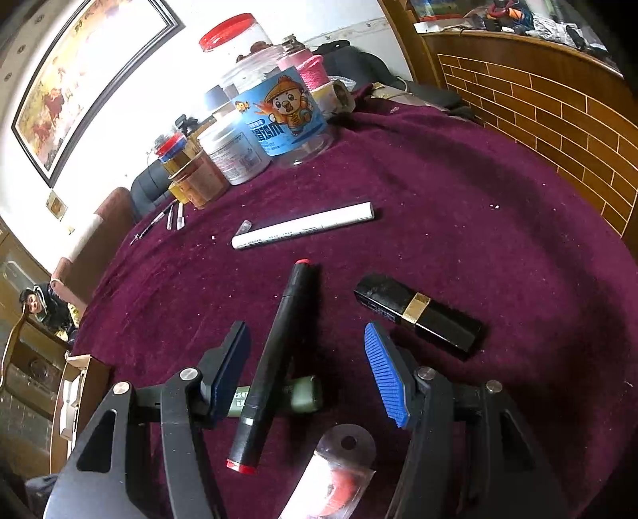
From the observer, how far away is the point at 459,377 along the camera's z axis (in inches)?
3.72

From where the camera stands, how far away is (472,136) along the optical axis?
162 millimetres

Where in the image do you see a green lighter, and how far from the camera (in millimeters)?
[299,399], 116 millimeters

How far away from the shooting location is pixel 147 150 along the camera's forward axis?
138.1cm

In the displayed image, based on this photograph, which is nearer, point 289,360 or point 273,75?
point 289,360

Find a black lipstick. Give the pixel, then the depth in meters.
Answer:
(418,315), 0.111 meters

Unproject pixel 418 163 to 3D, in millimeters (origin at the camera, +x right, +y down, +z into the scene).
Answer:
(105, -92, 201)

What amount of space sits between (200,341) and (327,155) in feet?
0.837

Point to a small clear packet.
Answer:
(339,471)

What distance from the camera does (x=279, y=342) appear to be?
0.134 meters

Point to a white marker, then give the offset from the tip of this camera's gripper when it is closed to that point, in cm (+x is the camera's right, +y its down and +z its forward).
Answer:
[303, 225], offset (-0.4, -6.7, 7.8)

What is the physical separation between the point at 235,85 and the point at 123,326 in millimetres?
379

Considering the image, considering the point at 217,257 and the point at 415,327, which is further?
the point at 217,257

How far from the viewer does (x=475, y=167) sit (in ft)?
0.496

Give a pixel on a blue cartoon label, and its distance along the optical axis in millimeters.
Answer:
[279,115], 263 millimeters

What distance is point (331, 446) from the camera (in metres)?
0.090

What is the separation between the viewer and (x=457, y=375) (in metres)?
0.096

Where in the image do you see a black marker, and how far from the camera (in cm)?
(275,359), 12.7 cm

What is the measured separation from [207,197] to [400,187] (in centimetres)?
31.2

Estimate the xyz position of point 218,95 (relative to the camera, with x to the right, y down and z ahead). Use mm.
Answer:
(-161, -307, 356)

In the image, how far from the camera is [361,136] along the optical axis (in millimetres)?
263

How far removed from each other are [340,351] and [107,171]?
219.5cm

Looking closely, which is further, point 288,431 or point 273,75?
point 273,75
